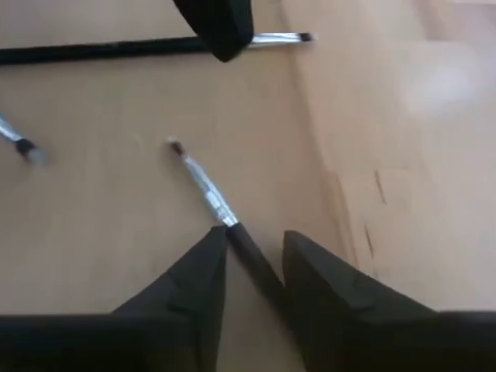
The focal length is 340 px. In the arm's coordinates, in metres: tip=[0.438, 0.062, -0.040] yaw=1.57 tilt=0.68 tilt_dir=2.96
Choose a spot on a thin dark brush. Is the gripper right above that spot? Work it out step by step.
Thin dark brush: pixel (211, 194)
Where the gripper would land: (254, 245)
Offset right in the picture ≈ -0.014 m
Offset up in the picture ≈ 0.019 m
Picture right, in the arm's axes = (cos(yaw), sin(yaw)) = (cos(1.57), sin(1.57)) = (0.001, 1.000)
Picture up, in the arm's axes = (-sin(yaw), cos(yaw)) = (-1.000, 0.001)
Move = offset right × picture right + offset up × picture up = -0.014 × (0.001, 1.000) + 0.019 × (-1.000, 0.001) = (-0.019, -0.014) m
Goal = tip + move = (0.438, 0.062) + (-0.019, -0.014) = (0.419, 0.048) m
Length of the move = √((-0.019)² + (-0.014)²) = 0.024 m
Lined up (within 0.02 m)? 0.024 ≥ 0.02, so no
